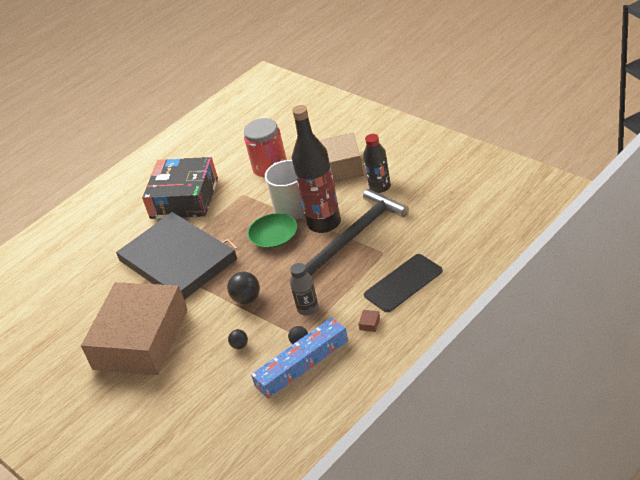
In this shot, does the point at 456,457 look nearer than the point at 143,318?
Yes

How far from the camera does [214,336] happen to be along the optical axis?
6.588 feet

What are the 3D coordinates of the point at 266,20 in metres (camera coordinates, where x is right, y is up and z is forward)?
(-0.254, 1.040, 4.763)

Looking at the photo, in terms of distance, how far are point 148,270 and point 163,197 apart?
204mm

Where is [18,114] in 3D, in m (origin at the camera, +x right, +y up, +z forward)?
(-1.352, 0.563, 4.506)

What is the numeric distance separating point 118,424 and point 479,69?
8.904ft

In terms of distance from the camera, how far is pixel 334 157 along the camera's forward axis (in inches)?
89.80

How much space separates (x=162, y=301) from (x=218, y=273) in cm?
17.9

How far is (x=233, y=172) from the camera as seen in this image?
240.4 centimetres

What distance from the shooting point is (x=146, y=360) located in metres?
1.930

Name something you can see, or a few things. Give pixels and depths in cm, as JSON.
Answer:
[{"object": "bottle", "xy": [303, 290], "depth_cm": 196.1}]

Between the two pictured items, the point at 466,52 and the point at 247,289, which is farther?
the point at 466,52

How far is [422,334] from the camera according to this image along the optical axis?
6.296 ft

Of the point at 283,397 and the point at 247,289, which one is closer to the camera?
the point at 283,397

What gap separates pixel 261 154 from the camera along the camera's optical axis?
7.589 ft

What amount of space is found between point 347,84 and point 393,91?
215 millimetres

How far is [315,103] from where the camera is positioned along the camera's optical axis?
8.409 ft

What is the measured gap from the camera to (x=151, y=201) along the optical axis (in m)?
2.285
